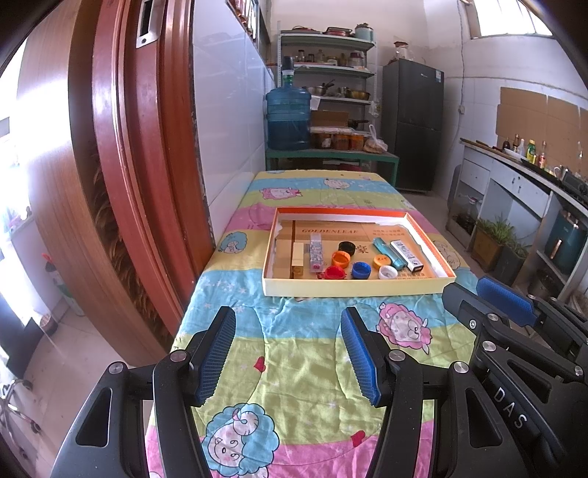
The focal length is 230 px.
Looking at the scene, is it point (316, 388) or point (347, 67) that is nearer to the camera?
point (316, 388)

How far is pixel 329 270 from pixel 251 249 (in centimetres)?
15.1

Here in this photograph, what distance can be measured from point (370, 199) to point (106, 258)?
0.689 metres

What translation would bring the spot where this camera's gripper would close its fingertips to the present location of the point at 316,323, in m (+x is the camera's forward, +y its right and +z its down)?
(0.144, 0.034, 0.054)

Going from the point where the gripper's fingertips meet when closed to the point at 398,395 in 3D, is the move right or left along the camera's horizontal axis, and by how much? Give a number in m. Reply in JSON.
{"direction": "right", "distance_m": 0.034}

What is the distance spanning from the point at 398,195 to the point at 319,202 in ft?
0.963

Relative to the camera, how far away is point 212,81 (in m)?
0.333

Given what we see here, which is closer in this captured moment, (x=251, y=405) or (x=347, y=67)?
(x=251, y=405)

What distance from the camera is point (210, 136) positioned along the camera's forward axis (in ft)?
1.220

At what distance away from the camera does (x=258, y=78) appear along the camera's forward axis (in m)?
0.843

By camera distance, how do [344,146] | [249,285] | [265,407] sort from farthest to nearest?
[344,146] > [249,285] > [265,407]

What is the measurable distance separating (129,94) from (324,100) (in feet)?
7.919

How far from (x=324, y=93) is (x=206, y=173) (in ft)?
7.209

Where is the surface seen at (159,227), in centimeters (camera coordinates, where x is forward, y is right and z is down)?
(30.8, -20.0, -3.9)

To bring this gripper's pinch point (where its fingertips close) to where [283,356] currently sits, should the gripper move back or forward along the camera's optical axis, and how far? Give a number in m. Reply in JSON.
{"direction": "forward", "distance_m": 0.105}

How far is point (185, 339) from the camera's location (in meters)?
0.249

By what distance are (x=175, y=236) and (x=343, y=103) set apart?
8.238 feet

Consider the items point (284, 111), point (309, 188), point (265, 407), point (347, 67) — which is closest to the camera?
point (265, 407)

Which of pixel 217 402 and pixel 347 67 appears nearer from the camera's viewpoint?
pixel 217 402

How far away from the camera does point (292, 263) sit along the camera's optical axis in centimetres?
34.5

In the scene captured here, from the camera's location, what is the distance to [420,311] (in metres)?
0.277

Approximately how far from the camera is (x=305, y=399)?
0.635 feet

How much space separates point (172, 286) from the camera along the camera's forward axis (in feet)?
1.212

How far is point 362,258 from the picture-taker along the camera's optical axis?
1.237ft

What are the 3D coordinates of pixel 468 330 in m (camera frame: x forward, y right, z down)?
(0.238, 0.258, 0.113)

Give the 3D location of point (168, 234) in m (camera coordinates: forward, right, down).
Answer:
(0.317, -0.189, -0.027)

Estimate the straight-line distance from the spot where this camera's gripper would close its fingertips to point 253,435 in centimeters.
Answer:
14.4
